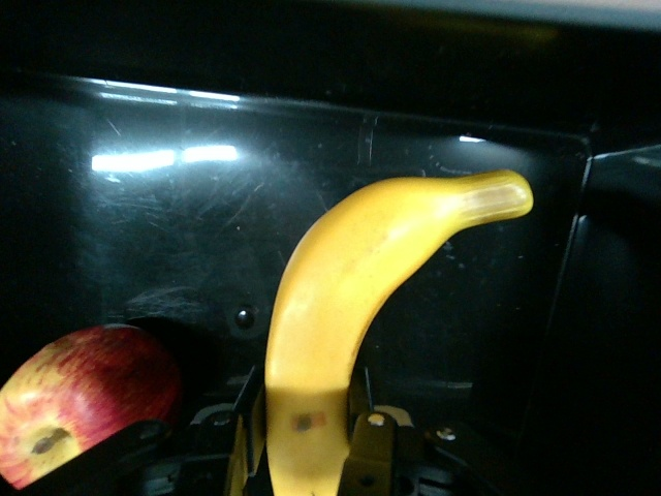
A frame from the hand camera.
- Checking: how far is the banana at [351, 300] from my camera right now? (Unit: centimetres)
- The banana at [351, 300] sits about 12.0 cm away.
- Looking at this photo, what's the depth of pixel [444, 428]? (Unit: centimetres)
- 11.2 cm, roughly.
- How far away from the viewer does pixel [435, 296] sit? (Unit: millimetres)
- It's about 195 mm away.
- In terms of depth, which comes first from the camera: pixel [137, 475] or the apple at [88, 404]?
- Pixel [137, 475] is closer to the camera.
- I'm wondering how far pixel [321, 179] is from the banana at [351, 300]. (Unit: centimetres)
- 8.6 cm
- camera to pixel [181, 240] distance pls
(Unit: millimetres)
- 202 mm, roughly.
